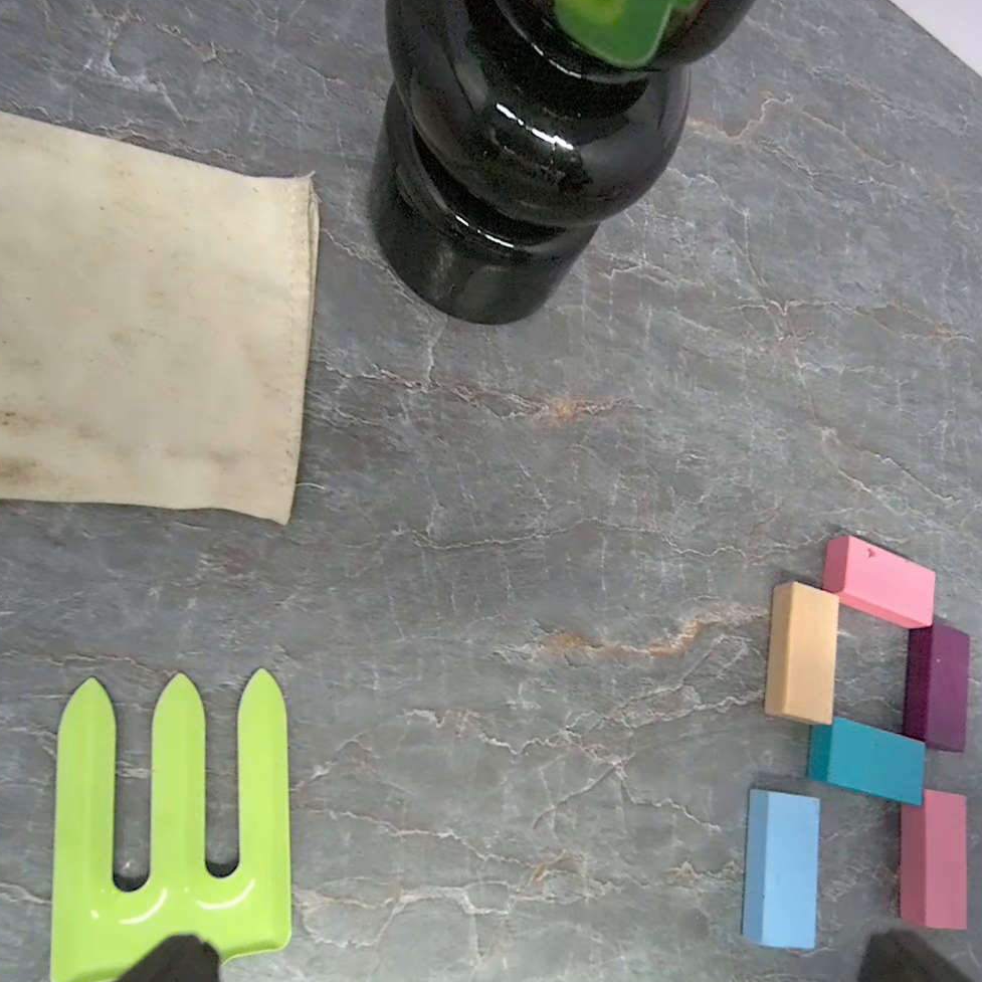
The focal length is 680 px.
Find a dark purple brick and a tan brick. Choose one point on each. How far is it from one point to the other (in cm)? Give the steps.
Dark purple brick: pixel (938, 682), depth ≈ 35.0 cm
Tan brick: pixel (800, 649), depth ≈ 31.9 cm
Difference in the image plane ≈ 8.6 cm
Depth difference = 35.0 - 31.9 = 3.1 cm
Straight-line distance = √(difference in the image plane² + depth difference²) = √(8.6² + 3.1²) = 9.1 cm
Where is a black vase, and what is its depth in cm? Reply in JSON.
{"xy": [511, 159], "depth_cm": 21.2}
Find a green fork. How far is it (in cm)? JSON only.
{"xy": [172, 837], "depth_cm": 22.3}
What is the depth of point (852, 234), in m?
0.396
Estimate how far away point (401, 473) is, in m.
0.275
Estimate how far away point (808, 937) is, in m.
0.297
